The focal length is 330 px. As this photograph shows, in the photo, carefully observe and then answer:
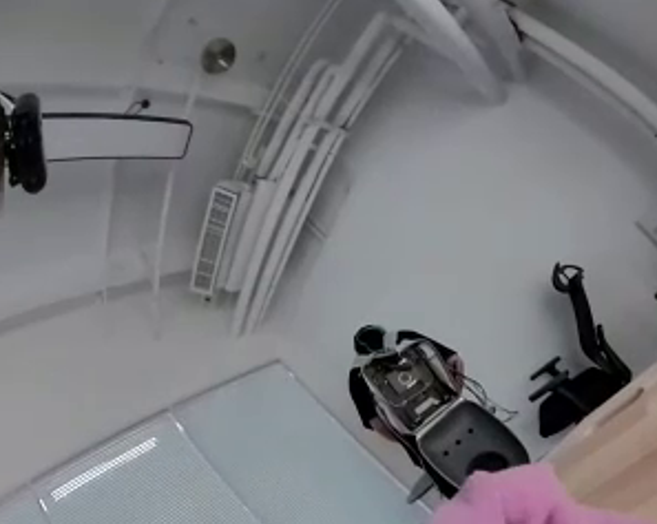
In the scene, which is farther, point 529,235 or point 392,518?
point 392,518

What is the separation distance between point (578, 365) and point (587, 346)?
0.37 metres

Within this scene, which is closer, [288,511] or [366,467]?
[288,511]

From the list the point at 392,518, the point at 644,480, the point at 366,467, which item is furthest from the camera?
the point at 366,467

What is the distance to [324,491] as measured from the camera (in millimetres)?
2217

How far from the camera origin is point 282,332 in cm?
345.5

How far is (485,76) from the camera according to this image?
171.0cm

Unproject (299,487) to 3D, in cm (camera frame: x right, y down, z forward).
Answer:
(-32.7, 160.6, 220.7)

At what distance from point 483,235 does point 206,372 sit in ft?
7.88

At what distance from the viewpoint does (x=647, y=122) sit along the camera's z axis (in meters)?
1.11

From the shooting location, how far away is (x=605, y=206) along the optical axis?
1.52 meters

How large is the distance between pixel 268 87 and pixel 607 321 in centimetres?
276.6

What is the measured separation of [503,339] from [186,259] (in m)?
2.73

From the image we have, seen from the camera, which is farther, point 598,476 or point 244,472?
point 244,472

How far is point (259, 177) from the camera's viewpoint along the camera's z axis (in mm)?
2672

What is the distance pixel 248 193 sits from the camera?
2624mm

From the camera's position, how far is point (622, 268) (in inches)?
56.60

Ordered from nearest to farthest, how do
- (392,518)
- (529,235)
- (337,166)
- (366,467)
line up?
(529,235)
(392,518)
(366,467)
(337,166)

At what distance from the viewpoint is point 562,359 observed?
5.490 ft

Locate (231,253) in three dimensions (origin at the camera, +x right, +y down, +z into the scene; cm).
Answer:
(-75.8, -8.2, 283.9)

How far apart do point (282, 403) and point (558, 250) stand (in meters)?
2.46

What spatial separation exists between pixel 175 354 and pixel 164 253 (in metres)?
0.82

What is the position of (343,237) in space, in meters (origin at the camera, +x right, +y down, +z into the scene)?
(0.123, -0.201, 2.923)
